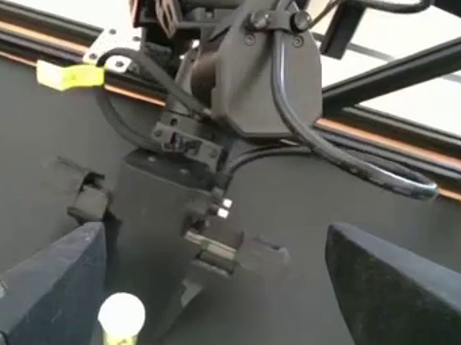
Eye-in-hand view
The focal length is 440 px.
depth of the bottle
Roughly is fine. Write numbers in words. ten inches
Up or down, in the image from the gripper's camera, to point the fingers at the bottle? down
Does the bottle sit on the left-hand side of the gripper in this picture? yep
